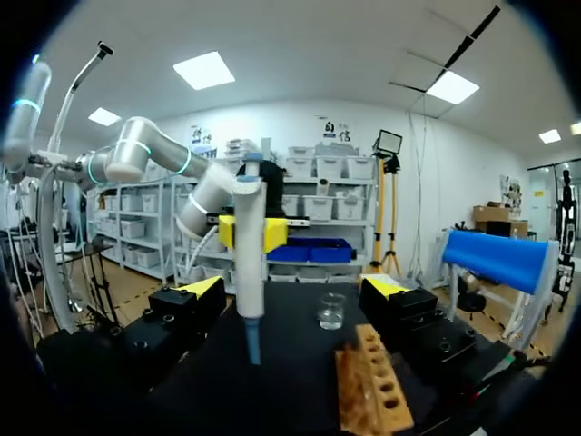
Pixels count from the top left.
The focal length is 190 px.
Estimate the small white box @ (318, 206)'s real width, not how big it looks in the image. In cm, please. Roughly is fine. 26 cm
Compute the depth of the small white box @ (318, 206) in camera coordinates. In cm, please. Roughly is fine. 180 cm
